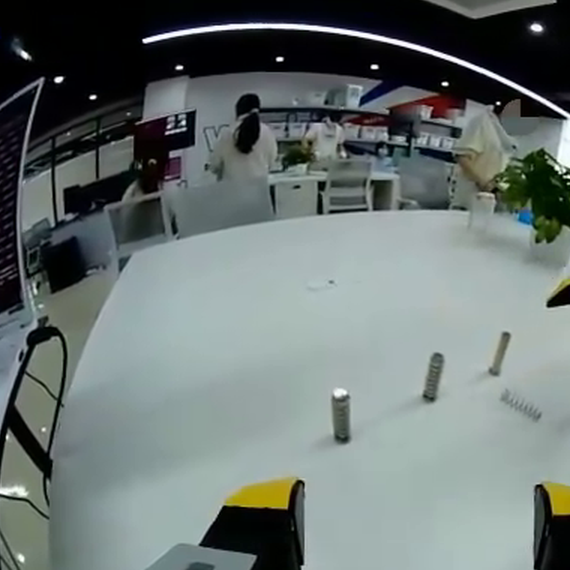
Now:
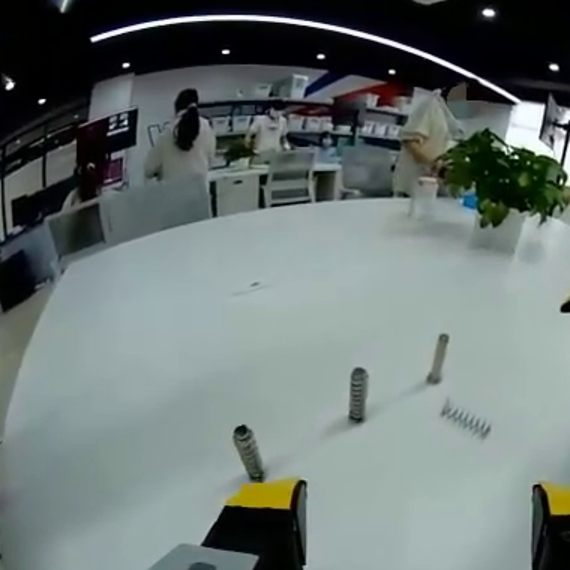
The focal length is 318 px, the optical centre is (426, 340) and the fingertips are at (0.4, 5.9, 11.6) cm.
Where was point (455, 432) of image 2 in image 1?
[511, 417]
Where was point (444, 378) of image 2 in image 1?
[503, 372]
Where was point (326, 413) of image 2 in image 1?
[403, 391]
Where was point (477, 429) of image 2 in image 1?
[530, 415]
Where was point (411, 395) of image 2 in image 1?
[475, 383]
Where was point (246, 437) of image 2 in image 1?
[343, 399]
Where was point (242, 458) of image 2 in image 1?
[334, 418]
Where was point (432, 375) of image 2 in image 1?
[493, 368]
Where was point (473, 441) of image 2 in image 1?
[526, 427]
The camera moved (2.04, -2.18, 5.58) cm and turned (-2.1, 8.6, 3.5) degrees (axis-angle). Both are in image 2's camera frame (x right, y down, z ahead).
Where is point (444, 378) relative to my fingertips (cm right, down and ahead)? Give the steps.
In image 1: (503, 372)
Lens distortion: small
Without the rotation = (503, 372) rotated by (2.1, -8.6, -3.5) degrees = (455, 356)
Parallax in y = 356 - 378 = -22 px
Pixels from centre = 356 - 340 = 16 px
Depth = (focal length · move down - pixels from centre · move ahead) / parallax = (318 · (-2.18) - 16 · 5.58) / (-22) = (-693.24 - 89.28) / (-22) = -782.52 / (-22) = 35.6 cm
Right of the camera = (x - centre x) · depth / focal length = (444 - 426) · 35.6 / 318 = 2.0 cm
Down from the camera = (y - centre y) · depth / focal length = (378 - 340) · 35.6 / 318 = 4.3 cm
Offset = (right, down, depth) - fingertips = (2.0, 4.3, 35.6) - (0.4, 5.9, 11.6) = (1.6, -1.6, 24.0) cm
Between the fingers? no
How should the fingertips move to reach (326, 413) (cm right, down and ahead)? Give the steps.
In image 1: (403, 391)
Lens distortion: too large to triangulate
Depth ≈ 28.7 cm
Right of the camera ≈ -9.6 cm
Down from the camera ≈ 6.9 cm
Offset = (right, down, depth) - fingertips = (-9.6, 6.9, 28.7) - (0.4, 5.9, 11.6) = (-10.0, 1.0, 17.1) cm
Between the fingers? no
